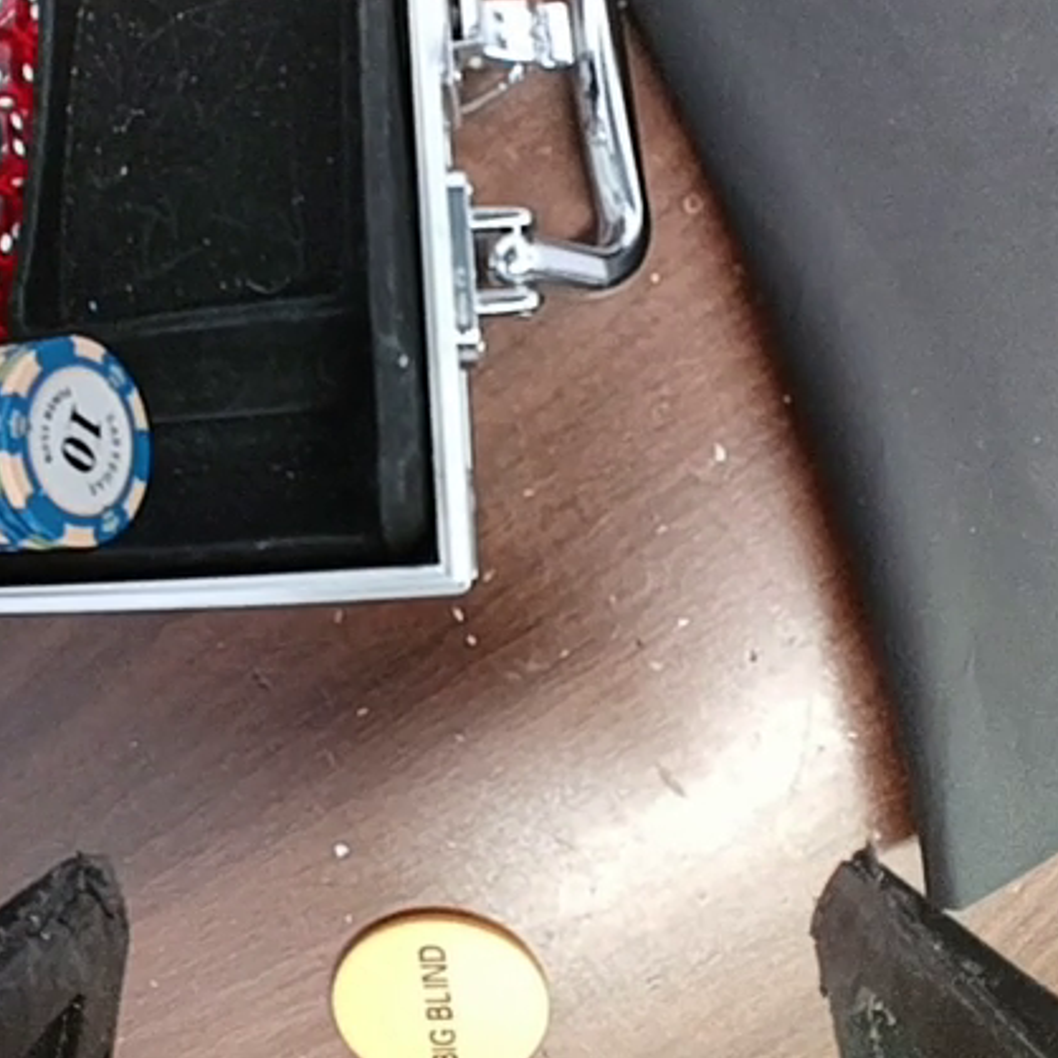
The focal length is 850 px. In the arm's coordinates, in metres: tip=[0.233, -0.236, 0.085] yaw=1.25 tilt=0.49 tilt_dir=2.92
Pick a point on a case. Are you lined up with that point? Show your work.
Case: pixel (254, 218)
Where the gripper would land: (494, 756)
Gap right in the image ~ -0.048 m
Gap up in the image ~ 0.110 m
Image right, in the arm's axes = (cos(yaw), sin(yaw)) = (cos(1.25), sin(1.25)) = (0.315, 0.949)
Image up, in the arm's axes = (-sin(yaw), cos(yaw)) = (-0.949, 0.315)
Move = gap right * image right + gap up * image up = -0.048 * (0.315, 0.949) + 0.110 * (-0.949, 0.315) = (-0.120, -0.011) m
Target = tip + move = (0.233, -0.236) + (-0.120, -0.011) = (0.113, -0.247) m
Distance to move = sqrt((-0.120)**2 + (-0.011)**2) = 0.121 m
Lined up (within 0.02 m)? 0.121 >= 0.02, so no
